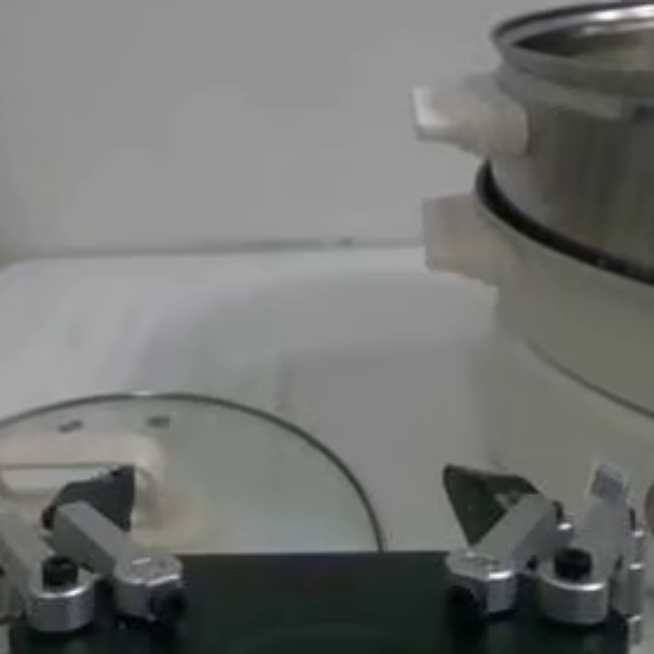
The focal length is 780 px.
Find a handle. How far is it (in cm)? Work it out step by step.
Location: (466, 116)
Edges: (414, 121), (522, 112)
Span in the image = sqrt((522 - 414)^2 + (121 - 112)^2) = 108 px
Actual span ≈ 4.5 cm
Depth = focal length * actual span / span in the image = 780 * 4.5 / 108 = 32.5 cm
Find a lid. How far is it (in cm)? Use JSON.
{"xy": [248, 488], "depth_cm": 41.3}
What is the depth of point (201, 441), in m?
0.45
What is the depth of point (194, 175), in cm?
69.9
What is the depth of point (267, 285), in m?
0.65
